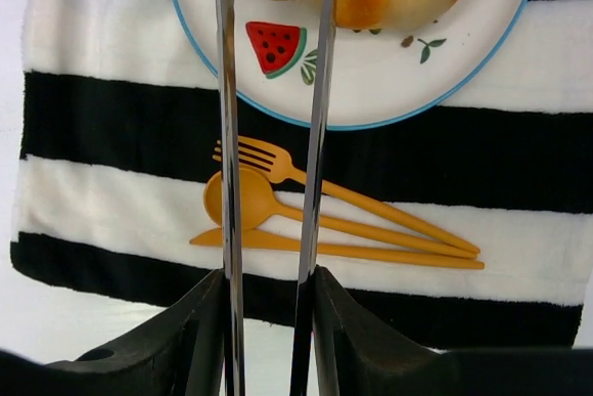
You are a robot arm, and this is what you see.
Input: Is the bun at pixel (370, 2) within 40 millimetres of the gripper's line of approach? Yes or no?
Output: No.
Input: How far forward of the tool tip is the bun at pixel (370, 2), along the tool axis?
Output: Close to 13.9 centimetres.
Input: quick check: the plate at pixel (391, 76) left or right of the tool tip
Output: Confirmed: right.
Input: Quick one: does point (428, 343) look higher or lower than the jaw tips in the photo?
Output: Point (428, 343) is lower in the photo.
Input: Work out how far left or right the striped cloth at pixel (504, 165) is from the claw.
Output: My estimate is 14.0 centimetres right.
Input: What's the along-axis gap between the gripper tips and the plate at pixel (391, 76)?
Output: Close to 14.1 centimetres.
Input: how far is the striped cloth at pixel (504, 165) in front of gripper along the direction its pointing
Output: Roughly 10.4 centimetres.
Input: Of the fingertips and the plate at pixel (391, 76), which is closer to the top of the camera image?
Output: The plate at pixel (391, 76) is closer to the top edge than the fingertips.
